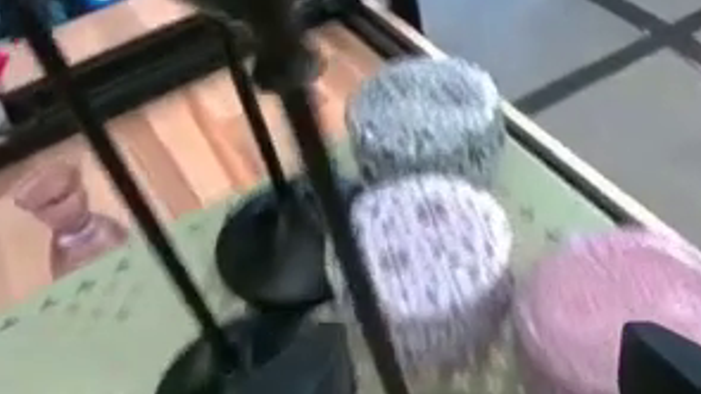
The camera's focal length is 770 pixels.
<question>camera to pixel x=535, y=10 distance pls
I need it in centimetres.</question>
<answer>It's roughly 215.9 cm from the lens.</answer>
<question>Pixel x=559, y=342 further away than pixel x=531, y=231? Write 1 for yes and 0 for no.</question>
<answer>0</answer>
<question>What's the z-distance of pixel x=647, y=202 from the camera (centimetres)?</question>
<answer>Its depth is about 156.7 cm.</answer>
<question>Find the distance between pixel x=127, y=22 and the camera. I need it in centimetres.</question>
<answer>I'd say 74.8 cm.</answer>
<question>What is the distance between the camera and pixel x=531, y=43 (centimetres)?</question>
<answer>The depth is 205.3 cm.</answer>
<question>If I'm looking through this camera, how far away is pixel x=177, y=131 (centimetres)?</question>
<answer>The depth is 61.9 cm.</answer>
<question>how far apart pixel x=535, y=10 and pixel x=531, y=231
I need it in centimetres.</question>
<answer>Roughly 199.4 cm.</answer>
<question>Not the pixel distance, the real one: how far is pixel x=177, y=131 from pixel x=531, y=43 (centimetres)?</question>
<answer>Best guess: 160.3 cm.</answer>
